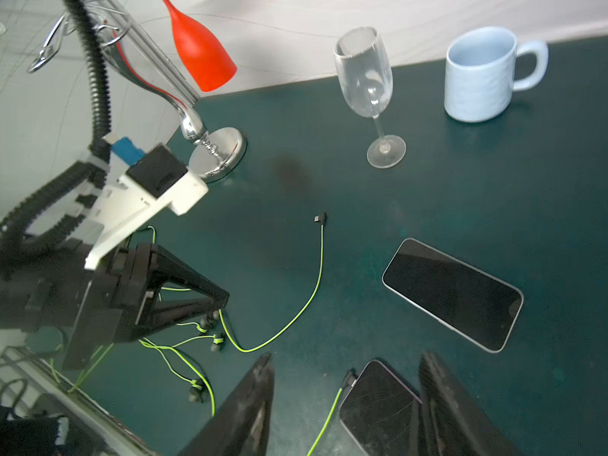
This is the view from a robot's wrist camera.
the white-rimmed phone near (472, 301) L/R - right
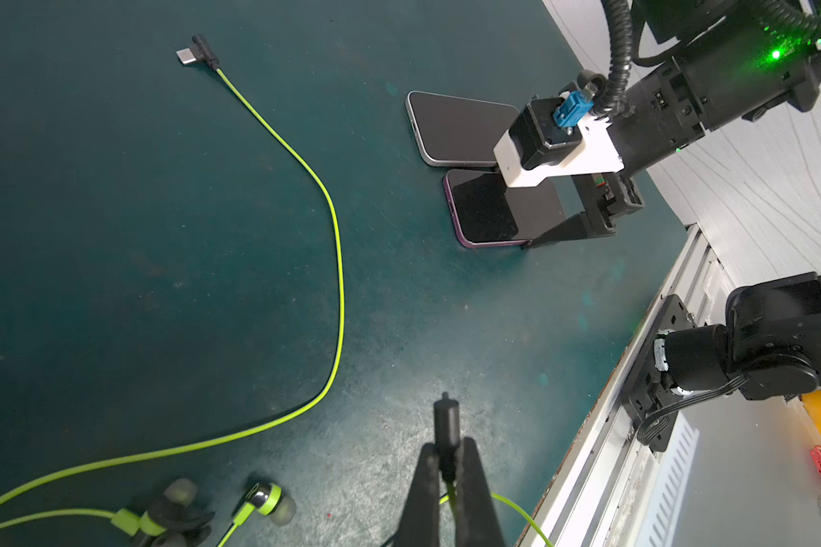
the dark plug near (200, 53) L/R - left
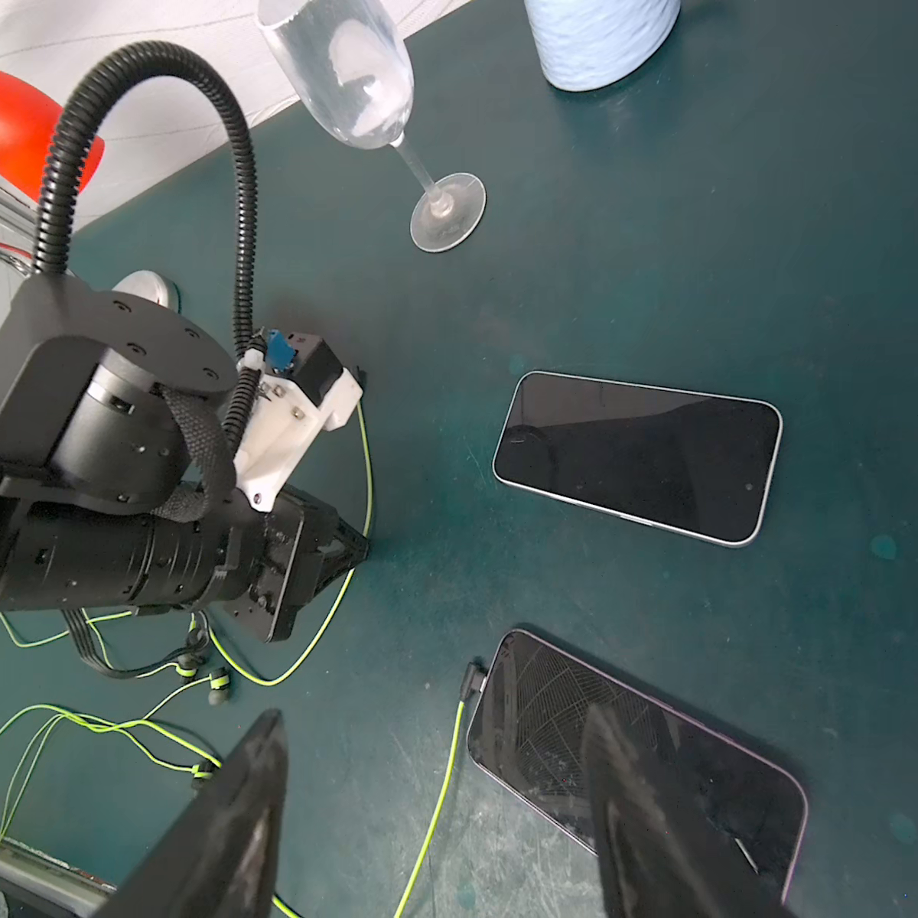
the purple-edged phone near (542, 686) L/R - right
